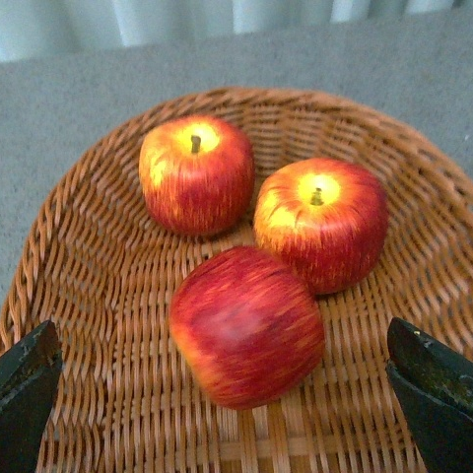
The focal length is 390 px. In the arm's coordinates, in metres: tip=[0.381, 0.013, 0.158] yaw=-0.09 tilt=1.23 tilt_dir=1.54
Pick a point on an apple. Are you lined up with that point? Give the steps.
Apple: at (245, 324)
Spot straight below the gripper: (230, 443)
Offset right in the image ≈ 0.011 m
Offset up in the image ≈ 0.025 m
Image right, in the arm's axes = (cos(yaw), sin(yaw)) = (cos(-0.09), sin(-0.09)) = (0.996, -0.090)
Image up, in the arm's axes = (-sin(yaw), cos(yaw)) = (0.090, 0.996)
Move = offset right × image right + offset up × image up = 0.011 × (0.996, -0.090) + 0.025 × (0.090, 0.996) = (0.013, 0.024) m
New position = tip + move = (0.381, 0.013) + (0.013, 0.024) = (0.394, 0.037) m
Distance to move = √(0.013² + 0.024²) = 0.027 m
Lined up (within 0.02 m)? 0.027 ≥ 0.02, so no
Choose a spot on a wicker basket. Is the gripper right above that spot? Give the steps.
Wicker basket: at (99, 271)
Spot straight below the gripper: (230, 443)
Offset right in the image ≈ -0.074 m
Offset up in the image ≈ 0.096 m
Image right, in the arm's axes = (cos(yaw), sin(yaw)) = (cos(-0.09), sin(-0.09)) = (0.996, -0.090)
Image up, in the arm's axes = (-sin(yaw), cos(yaw)) = (0.090, 0.996)
Move = offset right × image right + offset up × image up = -0.074 × (0.996, -0.090) + 0.096 × (0.090, 0.996) = (-0.065, 0.102) m
New position = tip + move = (0.381, 0.013) + (-0.065, 0.102) = (0.316, 0.115) m
Distance to move = √((-0.065)² + 0.102²) = 0.121 m
Lined up (within 0.02 m)? 0.121 ≥ 0.02, so no
